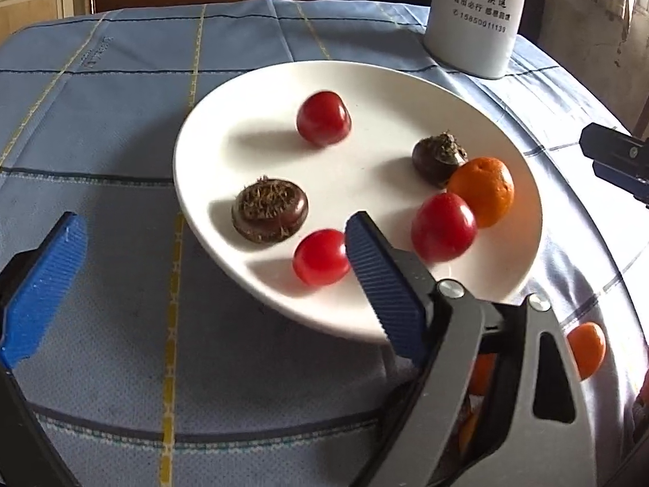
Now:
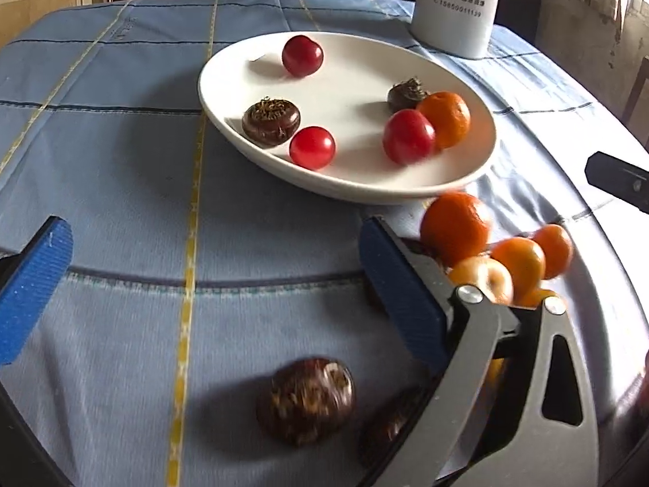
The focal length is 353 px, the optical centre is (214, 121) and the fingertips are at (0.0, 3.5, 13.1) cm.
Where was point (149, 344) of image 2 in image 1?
out of view
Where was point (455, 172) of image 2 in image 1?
[498, 267]
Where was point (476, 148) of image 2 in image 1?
[522, 234]
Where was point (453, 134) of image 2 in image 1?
[495, 213]
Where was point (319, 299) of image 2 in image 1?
[322, 450]
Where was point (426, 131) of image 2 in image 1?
[466, 219]
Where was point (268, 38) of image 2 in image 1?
[269, 75]
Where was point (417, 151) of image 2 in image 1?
[454, 246]
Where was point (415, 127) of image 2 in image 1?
[454, 217]
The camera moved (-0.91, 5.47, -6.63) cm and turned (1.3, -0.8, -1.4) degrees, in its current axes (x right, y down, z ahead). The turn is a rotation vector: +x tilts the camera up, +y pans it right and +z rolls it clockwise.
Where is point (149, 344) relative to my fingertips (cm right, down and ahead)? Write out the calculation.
Match in image 1: out of view, so can't triangulate
Depth by eye ~ 14.0 cm
Right of the camera ~ -3.0 cm
Down from the camera ~ 10.5 cm
Offset = (right, down, depth) - fingertips = (-3.0, 10.5, 14.0) - (0.0, 3.5, 13.1) = (-3.0, 7.0, 0.9) cm
Between the fingers? no
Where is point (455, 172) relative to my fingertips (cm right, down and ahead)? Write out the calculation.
Match in image 1: (498, 267)
Lens distortion: too large to triangulate
Depth by eye ~ 20.7 cm
Right of the camera ~ 17.1 cm
Down from the camera ~ 3.6 cm
Offset = (right, down, depth) - fingertips = (17.1, 3.6, 20.7) - (0.0, 3.5, 13.1) = (17.1, 0.1, 7.6) cm
Between the fingers? no
